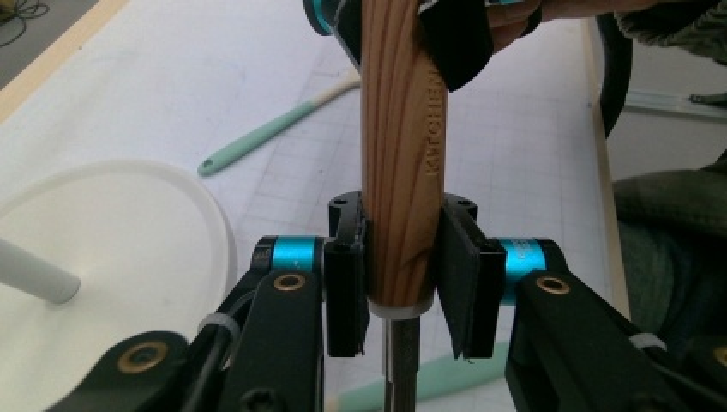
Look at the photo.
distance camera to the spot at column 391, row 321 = 9.3 cm
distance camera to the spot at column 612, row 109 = 30.6 cm
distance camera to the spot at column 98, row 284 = 23.1 cm
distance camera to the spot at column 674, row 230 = 33.8 cm
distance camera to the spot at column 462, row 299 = 7.7 cm
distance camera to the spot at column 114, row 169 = 28.1 cm
